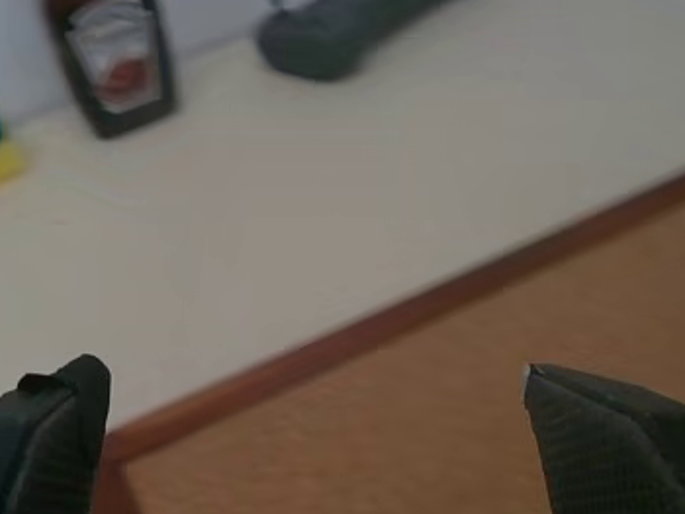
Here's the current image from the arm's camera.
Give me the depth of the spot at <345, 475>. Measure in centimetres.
The spot at <345, 475> sits about 26.7 centimetres away.
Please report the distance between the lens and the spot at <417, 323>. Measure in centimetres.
That's 32.8 centimetres.
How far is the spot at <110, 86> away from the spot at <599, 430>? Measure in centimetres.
53.1 centimetres or so.
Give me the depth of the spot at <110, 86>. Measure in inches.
Roughly 21.9 inches.
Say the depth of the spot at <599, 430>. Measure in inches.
3.4 inches or so.
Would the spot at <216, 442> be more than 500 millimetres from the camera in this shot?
no
